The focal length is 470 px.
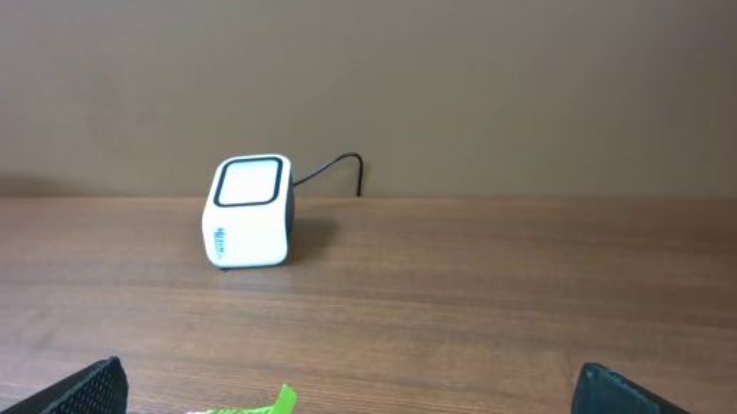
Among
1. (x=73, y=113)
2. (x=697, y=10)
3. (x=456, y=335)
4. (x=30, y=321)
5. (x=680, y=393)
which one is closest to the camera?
(x=680, y=393)

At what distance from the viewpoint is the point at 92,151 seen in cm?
69.2

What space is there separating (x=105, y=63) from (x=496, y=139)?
533 mm

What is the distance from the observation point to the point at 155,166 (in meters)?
0.685

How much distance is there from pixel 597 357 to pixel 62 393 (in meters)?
0.361

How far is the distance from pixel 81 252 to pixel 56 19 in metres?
0.319

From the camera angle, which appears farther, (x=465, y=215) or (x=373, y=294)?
(x=465, y=215)

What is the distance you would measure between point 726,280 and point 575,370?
19.7 cm

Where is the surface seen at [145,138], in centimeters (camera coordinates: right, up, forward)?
(-32.6, 10.0, 66.6)

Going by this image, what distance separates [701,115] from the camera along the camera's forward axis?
53.4 centimetres

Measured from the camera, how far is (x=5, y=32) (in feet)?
2.049

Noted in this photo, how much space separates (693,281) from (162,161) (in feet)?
2.176

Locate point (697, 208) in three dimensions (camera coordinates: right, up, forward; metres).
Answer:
(0.382, -0.002, 0.552)

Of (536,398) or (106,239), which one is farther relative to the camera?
(106,239)

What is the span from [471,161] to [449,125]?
2.17 inches

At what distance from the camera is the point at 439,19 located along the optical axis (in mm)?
531

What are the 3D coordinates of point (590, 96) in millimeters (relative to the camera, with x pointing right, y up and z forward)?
(254, 127, 543)

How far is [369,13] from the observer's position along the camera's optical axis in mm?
540

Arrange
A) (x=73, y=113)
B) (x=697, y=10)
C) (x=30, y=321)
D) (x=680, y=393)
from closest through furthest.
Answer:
(x=680, y=393) → (x=30, y=321) → (x=697, y=10) → (x=73, y=113)

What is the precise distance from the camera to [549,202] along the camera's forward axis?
590mm

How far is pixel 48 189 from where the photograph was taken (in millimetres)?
741

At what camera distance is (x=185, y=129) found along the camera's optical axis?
2.128ft

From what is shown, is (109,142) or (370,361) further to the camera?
(109,142)
